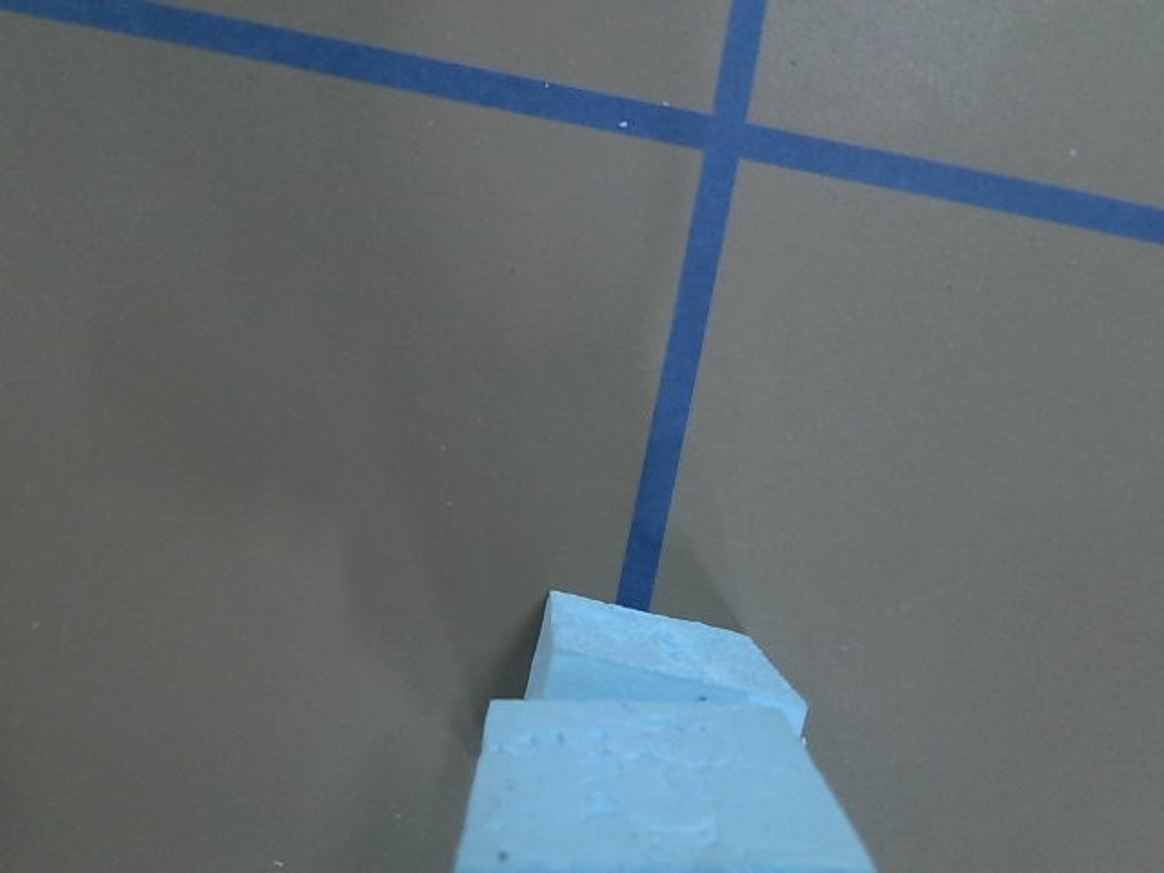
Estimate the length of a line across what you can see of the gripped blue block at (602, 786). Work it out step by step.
Physical span: about 5.4 cm
Opposite edges: (473, 786), (826, 786)
Apparent span = 826 - 473 = 353 px
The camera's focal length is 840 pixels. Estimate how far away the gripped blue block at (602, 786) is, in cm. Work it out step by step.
Depth = focal length * physical span / apparent span = 840 * 5.4 / 353 = 12.8 cm
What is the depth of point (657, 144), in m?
0.235
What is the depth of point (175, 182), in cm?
23.0
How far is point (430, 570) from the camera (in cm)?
23.7
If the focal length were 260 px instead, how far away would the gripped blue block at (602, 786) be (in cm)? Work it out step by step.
Depth = focal length * physical span / apparent span = 260 * 5.4 / 353 = 4.0 cm
